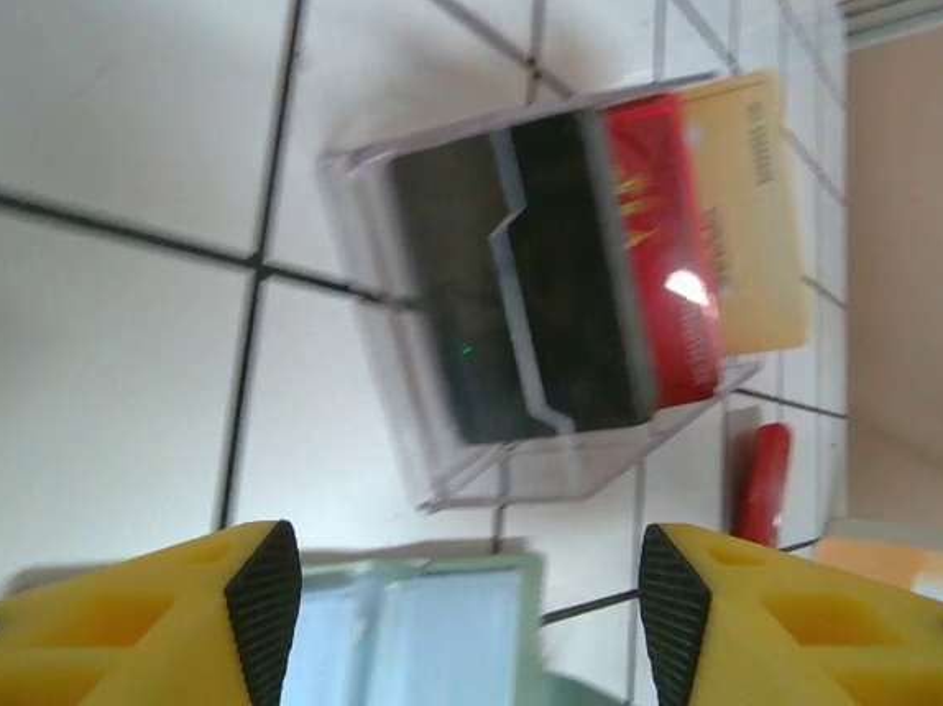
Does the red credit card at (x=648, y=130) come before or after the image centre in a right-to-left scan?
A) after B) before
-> B)
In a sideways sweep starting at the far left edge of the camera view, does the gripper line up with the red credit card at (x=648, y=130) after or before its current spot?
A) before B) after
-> B)
